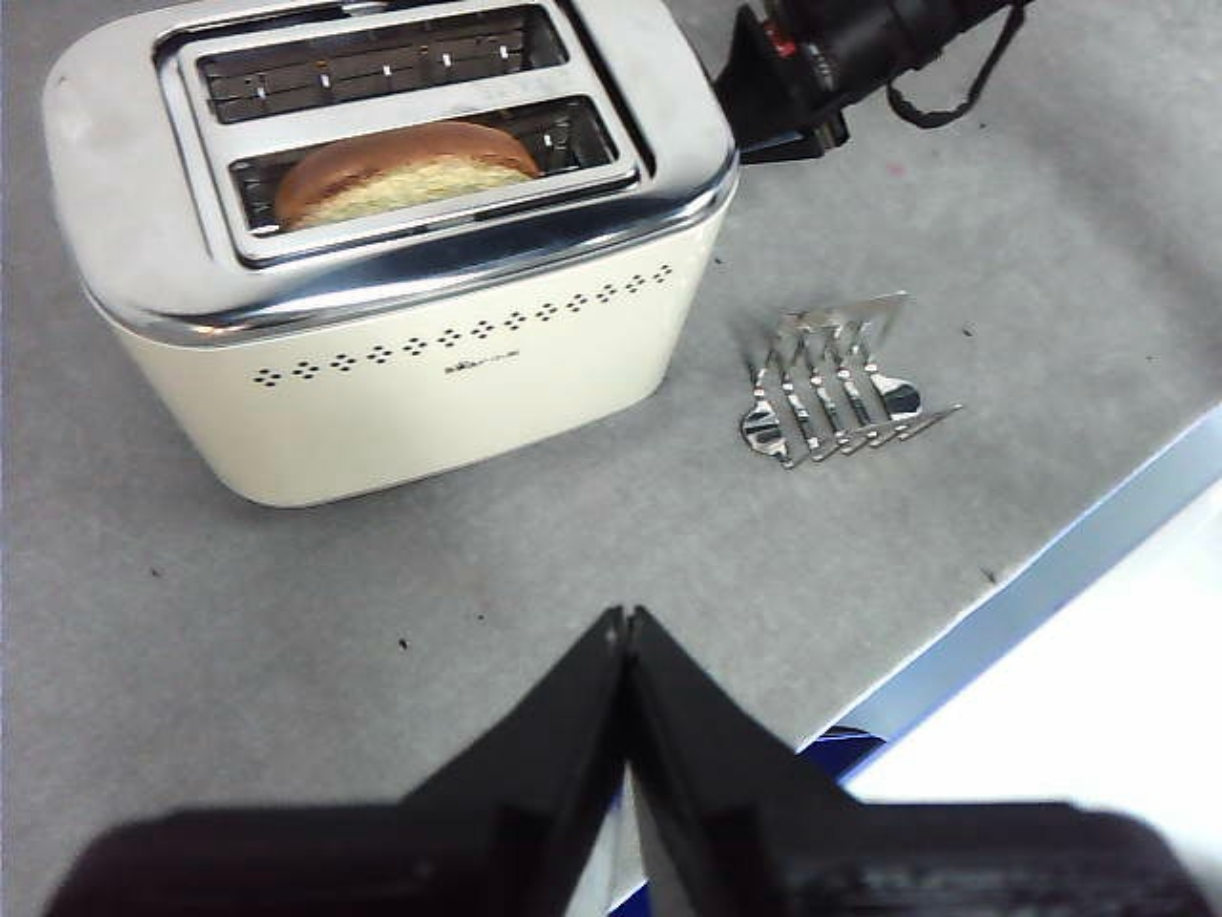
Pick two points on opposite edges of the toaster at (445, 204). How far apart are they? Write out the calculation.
Physical span ≈ 23.9 cm
Edges: (86, 295), (733, 133)
Span in pixels = sqrt((733 - 86)^2 + (295 - 133)^2) = 667 px
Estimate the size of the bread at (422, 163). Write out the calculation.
Physical span ≈ 9.1 cm
Edges: (277, 194), (518, 143)
Span in pixels = sqrt((518 - 277)^2 + (194 - 143)^2) = 246 px
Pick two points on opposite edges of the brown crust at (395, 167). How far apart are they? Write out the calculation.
Physical span ≈ 9.1 cm
Edges: (277, 192), (518, 142)
Span in pixels = sqrt((518 - 277)^2 + (192 - 142)^2) = 246 px
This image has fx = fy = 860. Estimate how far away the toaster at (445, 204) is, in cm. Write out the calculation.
Distance from the camera = focal length * physical span / span in pixels = 860 * 23.9 / 667 = 30.8 cm
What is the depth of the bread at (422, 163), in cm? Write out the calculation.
Distance from the camera = focal length * physical span / span in pixels = 860 * 9.1 / 246 = 31.8 cm
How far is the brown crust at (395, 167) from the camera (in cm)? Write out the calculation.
Distance from the camera = focal length * physical span / span in pixels = 860 * 9.1 / 246 = 31.8 cm
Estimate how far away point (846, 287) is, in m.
0.552
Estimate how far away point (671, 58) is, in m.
0.358
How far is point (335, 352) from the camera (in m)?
0.310
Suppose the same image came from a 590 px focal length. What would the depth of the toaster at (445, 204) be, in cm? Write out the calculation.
Distance from the camera = focal length * physical span / span in pixels = 590 * 23.9 / 667 = 21.1 cm
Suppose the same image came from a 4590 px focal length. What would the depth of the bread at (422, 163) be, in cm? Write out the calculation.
Distance from the camera = focal length * physical span / span in pixels = 4590 * 9.1 / 246 = 169.8 cm
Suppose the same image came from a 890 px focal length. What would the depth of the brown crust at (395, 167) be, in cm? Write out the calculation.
Distance from the camera = focal length * physical span / span in pixels = 890 * 9.1 / 246 = 32.9 cm
